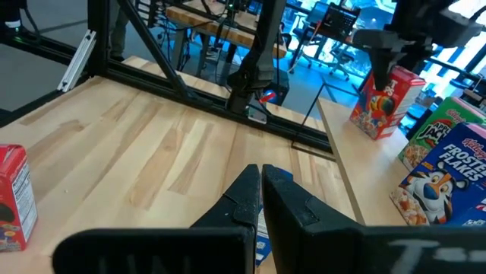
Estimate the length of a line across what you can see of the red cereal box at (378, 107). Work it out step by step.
True size: about 12.8 cm
Opposite edges: (363, 131), (405, 68)
Size in the image = sqrt((405 - 363)^2 + (131 - 68)^2) = 76 px
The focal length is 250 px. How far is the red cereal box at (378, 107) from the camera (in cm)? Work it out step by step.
Distance from the camera = focal length * true size / size in the image = 250 * 12.8 / 76 = 42.1 cm
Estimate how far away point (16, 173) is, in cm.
23.9
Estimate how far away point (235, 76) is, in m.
0.598
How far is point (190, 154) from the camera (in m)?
0.488
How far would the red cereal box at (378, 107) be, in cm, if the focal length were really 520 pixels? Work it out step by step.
Distance from the camera = focal length * true size / size in the image = 520 * 12.8 / 76 = 87.6 cm
